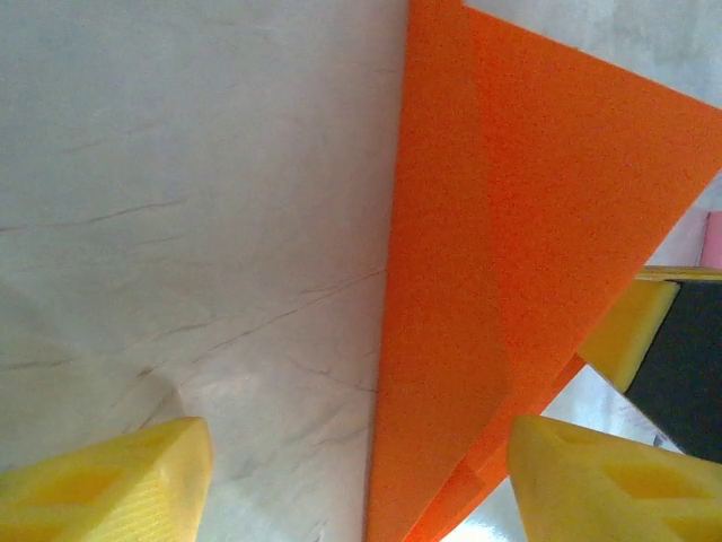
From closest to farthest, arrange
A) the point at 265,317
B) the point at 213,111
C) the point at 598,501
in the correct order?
the point at 598,501 < the point at 213,111 < the point at 265,317

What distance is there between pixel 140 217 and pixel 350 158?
5.1cm

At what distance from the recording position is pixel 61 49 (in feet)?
0.22

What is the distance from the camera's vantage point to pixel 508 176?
10.8 cm

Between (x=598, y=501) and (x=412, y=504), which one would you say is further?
(x=412, y=504)

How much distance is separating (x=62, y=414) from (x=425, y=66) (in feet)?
0.35

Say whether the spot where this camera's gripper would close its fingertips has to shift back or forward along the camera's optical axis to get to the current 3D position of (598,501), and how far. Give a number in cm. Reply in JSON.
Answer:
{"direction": "back", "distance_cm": 3.2}

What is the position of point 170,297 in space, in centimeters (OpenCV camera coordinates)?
(-3.6, 0.5, 8.7)

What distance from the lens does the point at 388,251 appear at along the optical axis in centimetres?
12.7

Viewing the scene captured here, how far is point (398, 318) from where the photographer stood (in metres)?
0.12

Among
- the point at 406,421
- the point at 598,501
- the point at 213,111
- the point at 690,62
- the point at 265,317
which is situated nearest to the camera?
the point at 598,501

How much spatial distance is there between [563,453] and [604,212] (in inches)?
2.37

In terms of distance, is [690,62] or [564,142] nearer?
[564,142]

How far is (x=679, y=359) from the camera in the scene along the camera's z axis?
0.12 meters

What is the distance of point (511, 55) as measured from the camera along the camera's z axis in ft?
0.34

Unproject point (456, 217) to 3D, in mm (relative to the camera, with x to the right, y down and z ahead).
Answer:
(23, -13, 101)

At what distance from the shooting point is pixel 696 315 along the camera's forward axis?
0.12 meters

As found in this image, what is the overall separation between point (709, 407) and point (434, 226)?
9.4 cm

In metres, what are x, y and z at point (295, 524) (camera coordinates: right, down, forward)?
(-0.018, 0.075, 0.130)

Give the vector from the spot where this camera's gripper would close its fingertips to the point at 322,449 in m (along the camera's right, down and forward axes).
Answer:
(-0.010, 0.017, 0.037)

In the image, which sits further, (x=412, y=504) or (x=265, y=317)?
(x=412, y=504)

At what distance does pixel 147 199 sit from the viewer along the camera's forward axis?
80 millimetres

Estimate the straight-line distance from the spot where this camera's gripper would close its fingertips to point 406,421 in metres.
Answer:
0.04

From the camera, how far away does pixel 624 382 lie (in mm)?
127

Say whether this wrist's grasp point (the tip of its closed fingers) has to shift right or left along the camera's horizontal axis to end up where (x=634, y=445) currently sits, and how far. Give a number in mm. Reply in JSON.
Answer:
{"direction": "right", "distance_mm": 47}

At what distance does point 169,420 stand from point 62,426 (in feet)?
0.07

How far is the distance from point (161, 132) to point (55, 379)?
0.05m
